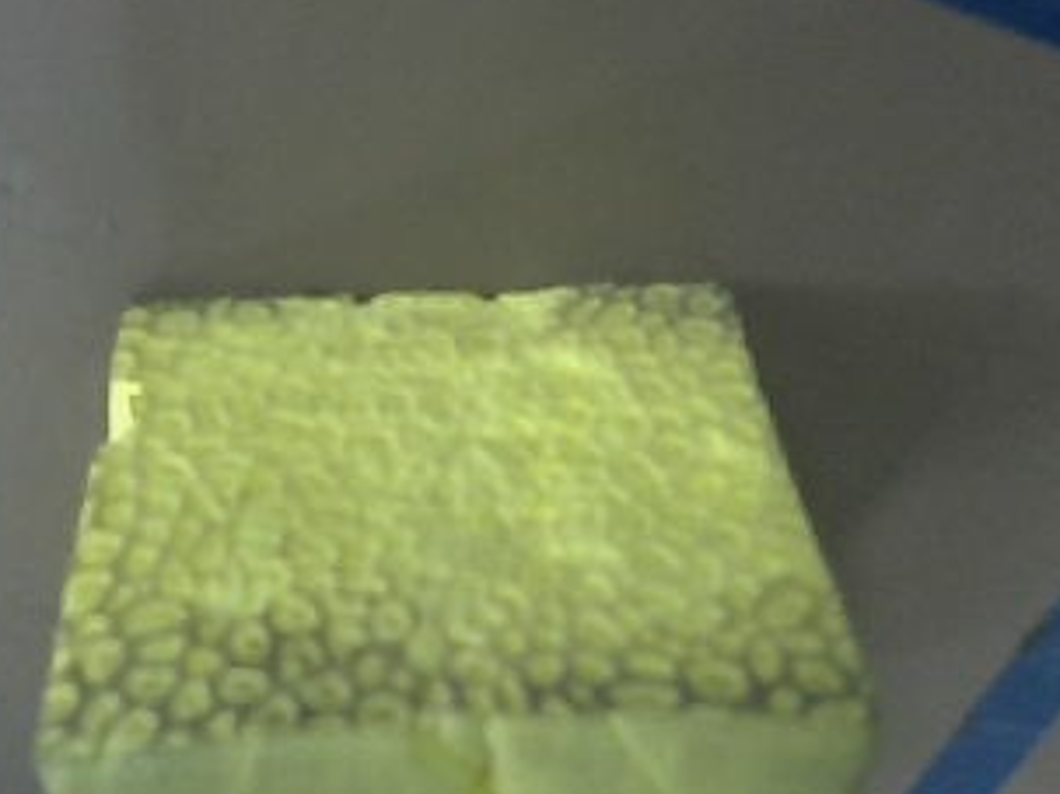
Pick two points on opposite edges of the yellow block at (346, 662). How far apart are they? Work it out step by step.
Physical span ~ 5.8 cm
Opposite edges: (54, 662), (858, 662)
Span in pixels = 858 - 54 = 804 px
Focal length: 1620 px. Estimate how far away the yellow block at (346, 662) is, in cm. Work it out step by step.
Depth = focal length * physical span / span in pixels = 1620 * 5.8 / 804 = 11.7 cm
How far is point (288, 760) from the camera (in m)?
0.112
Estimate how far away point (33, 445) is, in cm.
17.1
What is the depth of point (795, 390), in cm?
16.7
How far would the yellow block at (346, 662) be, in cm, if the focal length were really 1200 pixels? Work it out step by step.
Depth = focal length * physical span / span in pixels = 1200 * 5.8 / 804 = 8.7 cm
